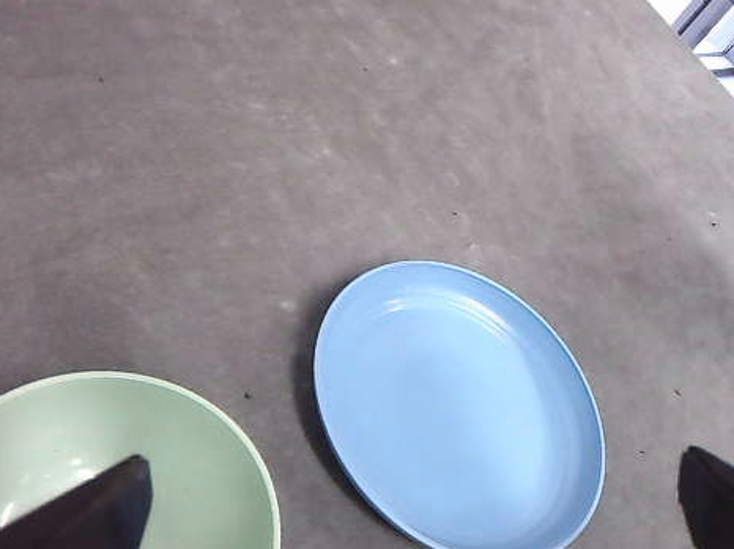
1. How much further along its pointing direction must the tool tip go to reach the level of the blue plate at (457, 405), in millimetres? Answer in JSON.
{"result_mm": 296}
2. Where's the green bowl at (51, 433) relative to the claw, left or right? Answer in JSON.
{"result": "left"}
3. Tell me whether the blue plate sits left of the fingers. Answer in JSON.
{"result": false}
4. how far till the fingertips are even with the green bowl
I need it in millimetres. Answer in JSON.
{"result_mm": 166}
